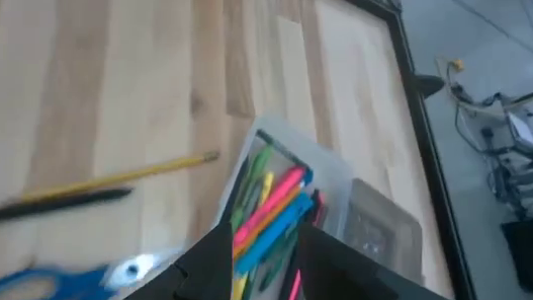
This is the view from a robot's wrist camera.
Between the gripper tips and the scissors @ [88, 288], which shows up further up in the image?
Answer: the gripper tips
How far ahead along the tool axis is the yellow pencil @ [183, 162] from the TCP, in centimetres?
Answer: approximately 20.8 cm
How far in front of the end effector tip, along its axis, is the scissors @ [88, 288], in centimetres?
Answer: approximately 10.6 cm
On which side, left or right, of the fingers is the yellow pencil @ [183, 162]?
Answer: left
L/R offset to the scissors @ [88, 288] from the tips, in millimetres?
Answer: left 121 mm
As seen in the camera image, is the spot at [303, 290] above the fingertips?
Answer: no
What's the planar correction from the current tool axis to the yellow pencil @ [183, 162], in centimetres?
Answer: left 6.0 cm; down 4.1 cm
